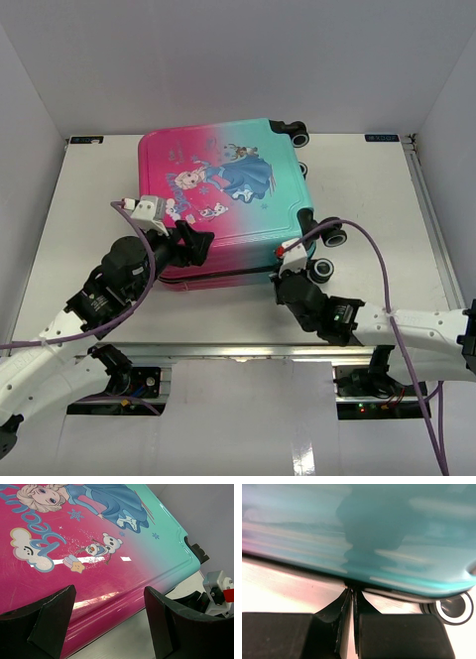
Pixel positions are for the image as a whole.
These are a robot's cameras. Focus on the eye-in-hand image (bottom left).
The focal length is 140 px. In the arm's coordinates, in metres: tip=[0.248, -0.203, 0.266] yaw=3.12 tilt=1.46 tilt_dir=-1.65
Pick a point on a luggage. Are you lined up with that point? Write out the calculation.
Luggage: at (109, 556)
Spot straight below the gripper: (103, 595)
Offset right in the image: about 0.006 m
Offset up in the image: about 0.055 m
Image right, in the arm's axes = (cos(yaw), sin(yaw)) = (cos(3.12), sin(3.12)) = (-1.000, 0.022)
Image up, in the arm's axes = (-sin(yaw), cos(yaw)) = (-0.022, -1.000)
Move = offset right * image right + offset up * image up = 0.006 * (-1.000, 0.022) + 0.055 * (-0.022, -1.000) = (-0.007, -0.055) m
New position = tip + move = (0.248, -0.203) + (-0.007, -0.055) = (0.241, -0.258) m
Distance to move = sqrt((-0.007)^2 + (-0.055)^2) = 0.055 m
Lined up (within 0.02 m)? 0.055 >= 0.02, so no
